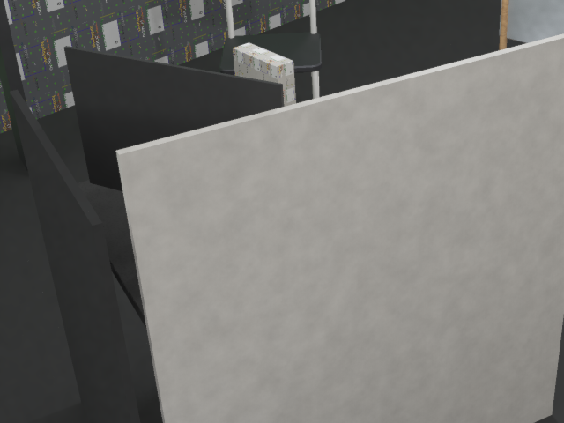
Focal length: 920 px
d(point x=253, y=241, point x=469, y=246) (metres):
0.6
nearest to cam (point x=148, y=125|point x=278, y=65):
point x=148, y=125
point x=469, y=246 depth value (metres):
2.2
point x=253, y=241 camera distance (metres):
1.9
